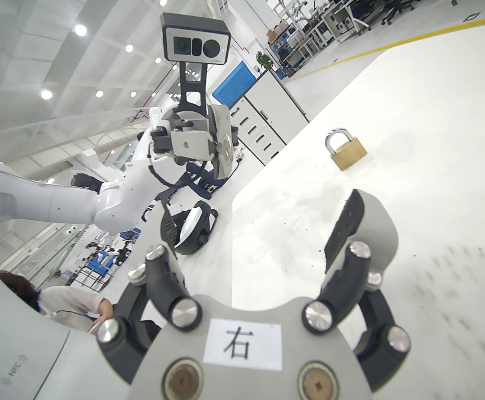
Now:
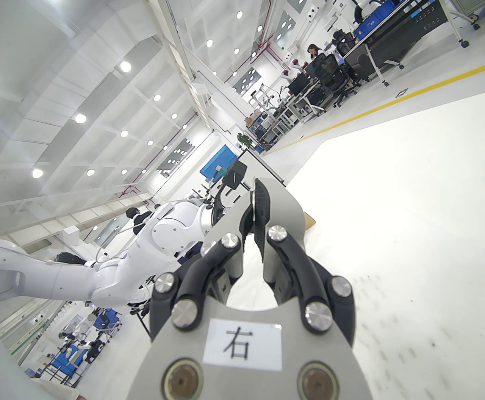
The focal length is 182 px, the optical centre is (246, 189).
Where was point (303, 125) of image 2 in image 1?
[339, 46]
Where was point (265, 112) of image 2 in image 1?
[293, 24]
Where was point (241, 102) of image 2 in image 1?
[265, 9]
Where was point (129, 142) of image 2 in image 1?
[135, 59]
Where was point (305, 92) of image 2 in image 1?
[350, 0]
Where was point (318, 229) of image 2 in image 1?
[372, 163]
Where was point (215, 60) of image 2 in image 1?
out of view
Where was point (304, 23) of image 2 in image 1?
out of view
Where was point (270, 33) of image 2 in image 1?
out of view
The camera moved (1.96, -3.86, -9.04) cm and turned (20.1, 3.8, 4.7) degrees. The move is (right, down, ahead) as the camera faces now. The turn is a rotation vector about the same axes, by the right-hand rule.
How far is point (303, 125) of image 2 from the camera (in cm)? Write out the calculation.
Match in image 1: (339, 46)
Lens distortion: too large to triangulate
Depth ≈ 542.1 cm
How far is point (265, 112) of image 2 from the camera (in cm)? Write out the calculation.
Match in image 1: (293, 24)
Lens distortion: too large to triangulate
Depth ≈ 616.4 cm
